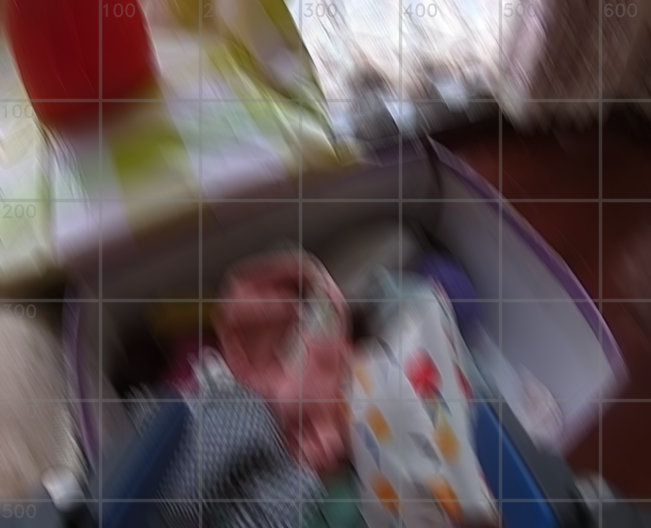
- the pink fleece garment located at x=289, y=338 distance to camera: 293 millimeters
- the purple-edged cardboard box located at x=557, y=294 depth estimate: 286 millimeters
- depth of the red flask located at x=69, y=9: 265 millimeters
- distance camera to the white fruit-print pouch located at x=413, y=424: 210 millimeters
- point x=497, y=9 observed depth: 1073 millimeters
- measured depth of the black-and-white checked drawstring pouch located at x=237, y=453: 213 millimeters
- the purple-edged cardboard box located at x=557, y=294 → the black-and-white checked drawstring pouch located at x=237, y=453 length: 234 millimeters
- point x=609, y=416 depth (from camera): 834 millimeters
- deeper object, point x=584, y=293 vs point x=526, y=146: point x=526, y=146
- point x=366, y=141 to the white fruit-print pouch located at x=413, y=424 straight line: 1002 millimeters
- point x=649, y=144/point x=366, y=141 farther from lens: point x=649, y=144
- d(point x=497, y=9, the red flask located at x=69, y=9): 1188 millimeters
